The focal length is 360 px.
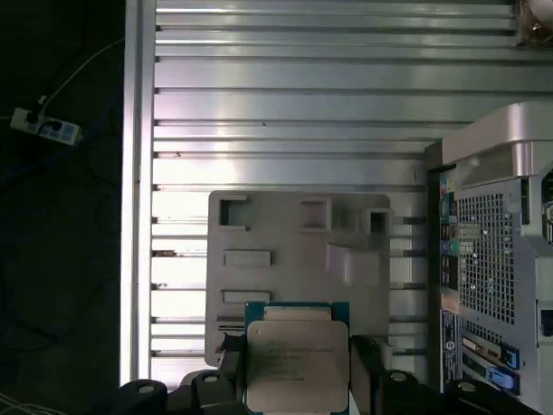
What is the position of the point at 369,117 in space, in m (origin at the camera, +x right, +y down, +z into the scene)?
(0.115, -0.111, 0.443)

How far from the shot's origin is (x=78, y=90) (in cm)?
125.5

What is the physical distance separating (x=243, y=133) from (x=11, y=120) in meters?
1.218

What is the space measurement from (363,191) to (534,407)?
0.851 feet

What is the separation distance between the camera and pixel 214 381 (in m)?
0.112

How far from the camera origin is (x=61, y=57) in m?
1.264

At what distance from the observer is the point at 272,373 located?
0.487ft

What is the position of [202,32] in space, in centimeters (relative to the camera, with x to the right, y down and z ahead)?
(-9.2, -21.8, 44.7)

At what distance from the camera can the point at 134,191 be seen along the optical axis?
0.434m

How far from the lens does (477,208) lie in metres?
0.346

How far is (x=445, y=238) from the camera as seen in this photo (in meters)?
0.408

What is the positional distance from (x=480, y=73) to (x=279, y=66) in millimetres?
251

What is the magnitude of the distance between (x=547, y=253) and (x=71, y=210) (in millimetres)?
1322

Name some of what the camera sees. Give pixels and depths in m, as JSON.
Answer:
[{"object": "cpu", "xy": [297, 361], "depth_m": 0.149}, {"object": "grey fixture plate", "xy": [295, 254], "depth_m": 0.426}]

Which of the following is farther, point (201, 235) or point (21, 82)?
point (21, 82)

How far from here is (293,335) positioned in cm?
15.0

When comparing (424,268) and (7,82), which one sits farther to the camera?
(7,82)

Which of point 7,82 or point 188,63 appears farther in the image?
point 7,82
